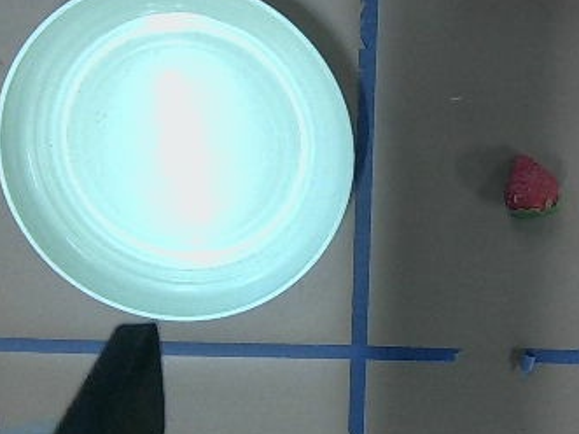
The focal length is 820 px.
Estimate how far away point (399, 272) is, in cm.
49.4
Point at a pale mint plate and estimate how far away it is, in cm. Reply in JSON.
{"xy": [175, 153], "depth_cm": 46.7}
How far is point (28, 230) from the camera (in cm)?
45.9
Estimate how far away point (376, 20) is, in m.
0.451
